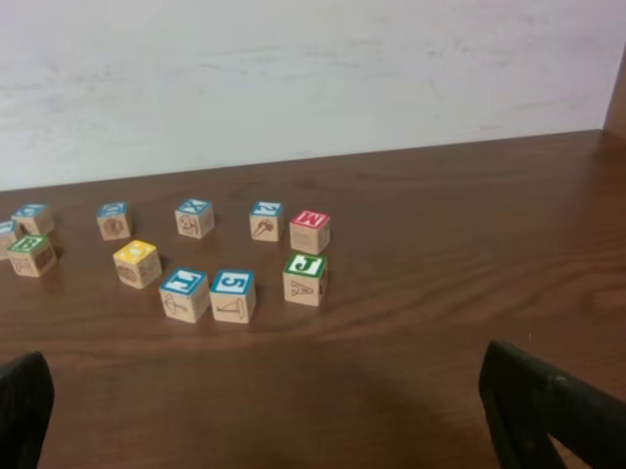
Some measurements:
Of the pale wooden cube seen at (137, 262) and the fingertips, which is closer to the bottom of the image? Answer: The fingertips.
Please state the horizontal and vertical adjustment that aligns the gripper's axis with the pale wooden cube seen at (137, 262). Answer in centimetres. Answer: Left by 10.7 cm; down by 10.9 cm.
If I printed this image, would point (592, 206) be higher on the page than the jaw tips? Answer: Yes.
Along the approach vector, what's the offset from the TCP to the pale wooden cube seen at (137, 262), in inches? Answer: 10.2 in.
